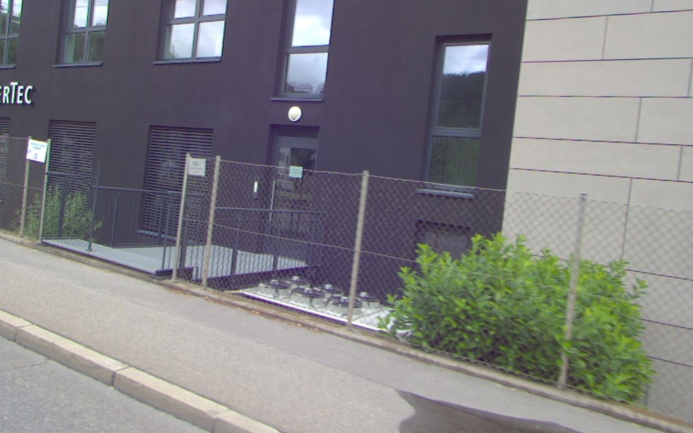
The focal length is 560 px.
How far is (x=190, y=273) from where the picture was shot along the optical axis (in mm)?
7362

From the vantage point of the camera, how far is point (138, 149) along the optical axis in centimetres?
1281

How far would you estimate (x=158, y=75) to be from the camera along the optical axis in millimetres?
12466

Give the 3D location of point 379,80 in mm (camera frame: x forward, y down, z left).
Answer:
(9854, -2305, -563)

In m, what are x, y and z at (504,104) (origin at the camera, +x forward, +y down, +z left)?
(8.87, -1.67, -2.42)

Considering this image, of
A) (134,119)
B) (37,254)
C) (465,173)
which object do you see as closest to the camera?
(37,254)

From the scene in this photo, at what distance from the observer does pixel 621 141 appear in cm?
813

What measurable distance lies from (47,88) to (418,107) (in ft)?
35.7

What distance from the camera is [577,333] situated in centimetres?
515

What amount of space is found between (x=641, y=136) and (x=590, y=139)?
0.61 m

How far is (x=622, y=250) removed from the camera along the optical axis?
26.7 feet

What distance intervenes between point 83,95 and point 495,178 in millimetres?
10581

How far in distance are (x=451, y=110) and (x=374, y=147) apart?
2.83 m

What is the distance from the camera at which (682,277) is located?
25.7 ft

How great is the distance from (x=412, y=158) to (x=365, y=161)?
858 millimetres

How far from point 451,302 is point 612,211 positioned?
3.92 meters

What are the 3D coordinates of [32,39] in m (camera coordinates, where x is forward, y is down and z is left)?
(14.96, -4.84, 8.93)

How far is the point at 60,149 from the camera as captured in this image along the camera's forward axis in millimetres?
14561

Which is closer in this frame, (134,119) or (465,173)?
(465,173)

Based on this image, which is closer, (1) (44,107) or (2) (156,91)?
(2) (156,91)

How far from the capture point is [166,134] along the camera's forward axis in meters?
12.5

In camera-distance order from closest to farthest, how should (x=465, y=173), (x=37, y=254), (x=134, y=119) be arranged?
(x=37, y=254) → (x=465, y=173) → (x=134, y=119)

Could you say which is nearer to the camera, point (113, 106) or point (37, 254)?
point (37, 254)
